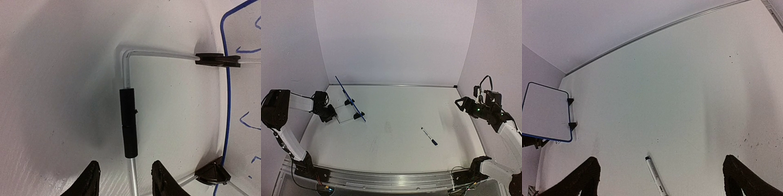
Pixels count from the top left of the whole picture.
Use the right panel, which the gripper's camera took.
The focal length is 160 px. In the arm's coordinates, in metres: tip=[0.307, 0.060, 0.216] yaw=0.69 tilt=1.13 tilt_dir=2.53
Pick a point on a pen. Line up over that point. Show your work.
Pen: at (653, 168)
Going straight down, the gripper lands at: (720, 170)
Offset right in the image ≈ -0.148 m
Offset up in the image ≈ 0.019 m
Image right, in the arm's axes = (cos(yaw), sin(yaw)) = (cos(0.69), sin(0.69)) = (0.771, 0.637)
Image up, in the arm's axes = (-sin(yaw), cos(yaw)) = (-0.637, 0.771)
Move = offset right × image right + offset up × image up = -0.148 × (0.771, 0.637) + 0.019 × (-0.637, 0.771) = (-0.126, -0.080) m
Goal = tip + move = (0.307, 0.060) + (-0.126, -0.080) = (0.181, -0.020) m
Length of the move = √((-0.126)² + (-0.080)²) = 0.149 m
Lined up before the move (within 0.02 m)? 0.149 ≥ 0.02, so no
